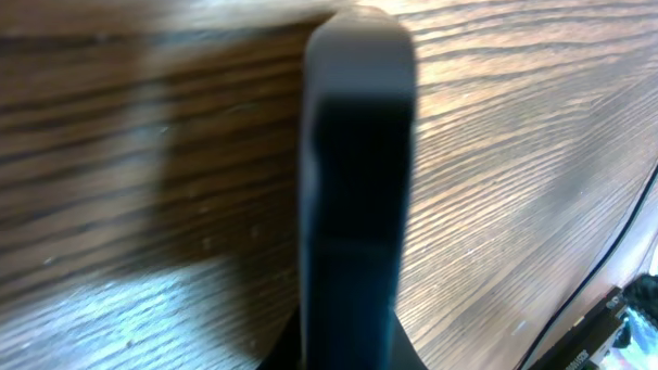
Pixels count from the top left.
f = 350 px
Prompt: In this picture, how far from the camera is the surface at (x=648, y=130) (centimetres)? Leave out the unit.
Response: 25.4

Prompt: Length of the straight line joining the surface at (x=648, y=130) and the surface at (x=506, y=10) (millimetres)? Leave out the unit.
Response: 223

